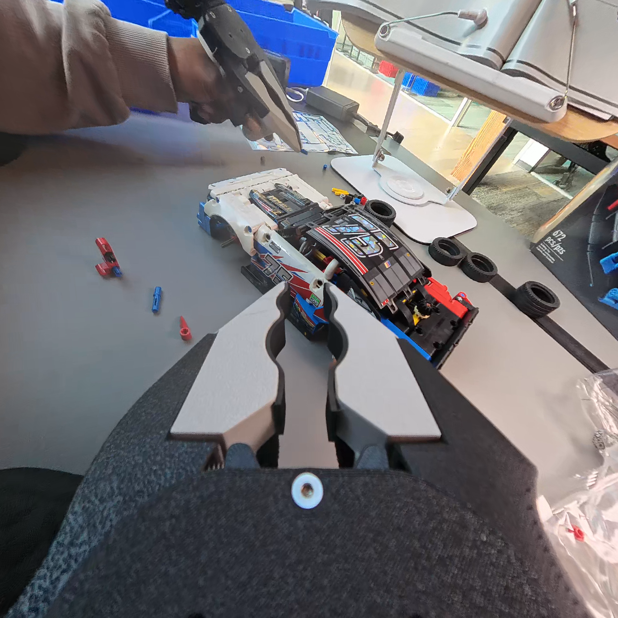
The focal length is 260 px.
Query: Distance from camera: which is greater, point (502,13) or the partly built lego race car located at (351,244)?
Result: Point (502,13)
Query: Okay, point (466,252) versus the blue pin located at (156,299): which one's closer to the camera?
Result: The blue pin located at (156,299)
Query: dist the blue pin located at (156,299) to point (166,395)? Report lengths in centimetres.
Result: Approx. 16.7 cm
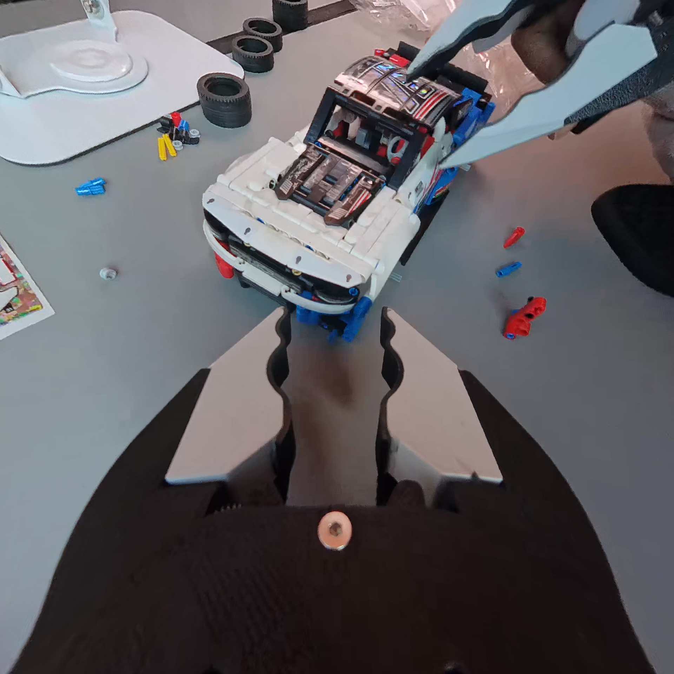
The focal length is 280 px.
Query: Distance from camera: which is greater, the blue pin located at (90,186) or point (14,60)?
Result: Point (14,60)
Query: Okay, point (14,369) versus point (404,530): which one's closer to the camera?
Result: Point (404,530)
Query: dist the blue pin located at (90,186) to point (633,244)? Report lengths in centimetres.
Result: Approx. 43.6 cm
